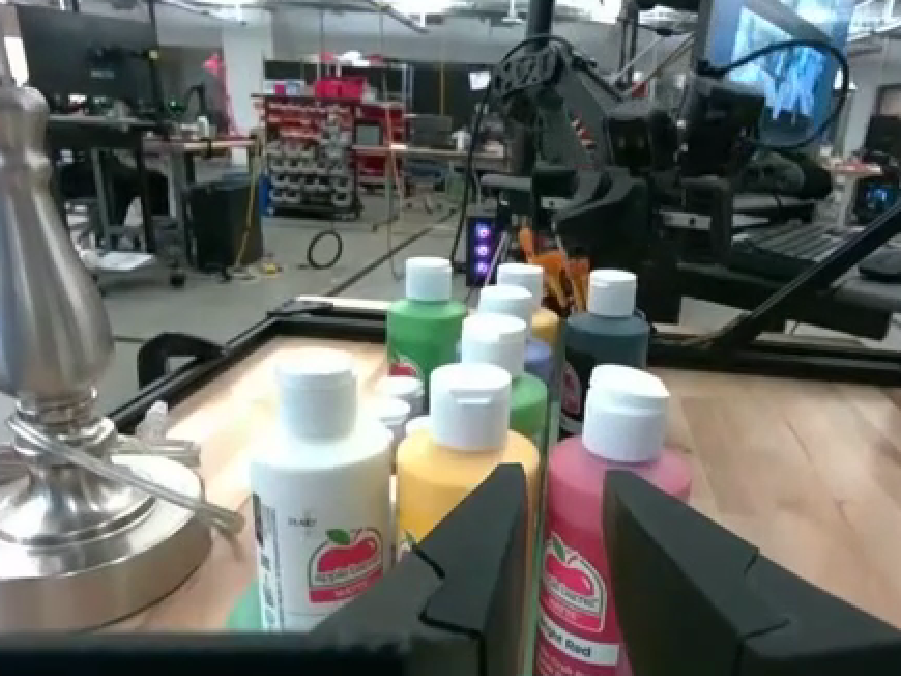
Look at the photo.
I want to know the distance between the gripper fingertips and the red bottle at column 570, row 592.
A: 23cm
B: 13cm
B: 13cm
whats the distance to the green bottle at column 427, row 316 from the gripper fingers
A: 15cm
B: 31cm
B: 31cm
